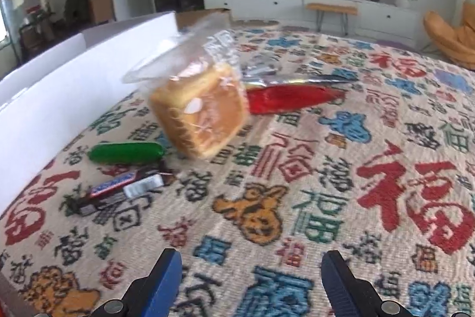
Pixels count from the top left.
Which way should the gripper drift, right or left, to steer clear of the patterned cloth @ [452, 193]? Left.
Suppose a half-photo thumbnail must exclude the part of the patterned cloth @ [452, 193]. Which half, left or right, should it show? Left.
